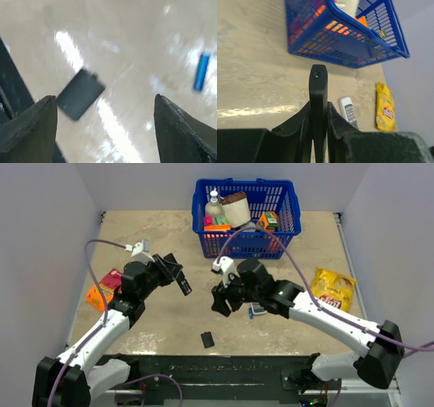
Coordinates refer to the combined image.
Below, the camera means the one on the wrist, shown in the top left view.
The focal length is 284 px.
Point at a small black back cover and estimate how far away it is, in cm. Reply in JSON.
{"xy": [80, 94], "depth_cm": 33.5}
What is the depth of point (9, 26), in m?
0.367
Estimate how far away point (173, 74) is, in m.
0.321
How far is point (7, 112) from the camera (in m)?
0.361
